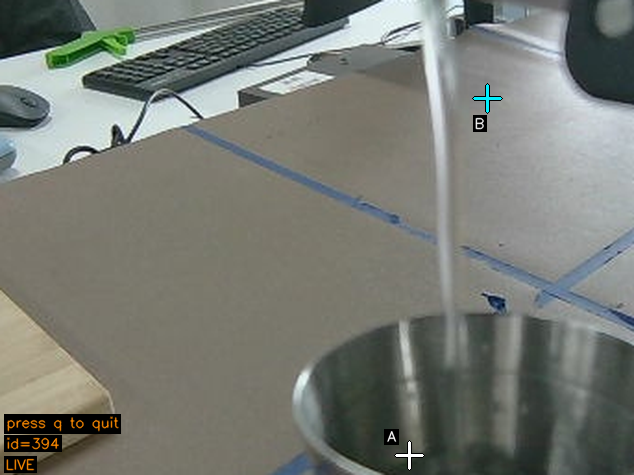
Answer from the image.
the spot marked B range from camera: 797 millimeters
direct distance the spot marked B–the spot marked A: 678 millimeters
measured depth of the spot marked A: 157 millimeters
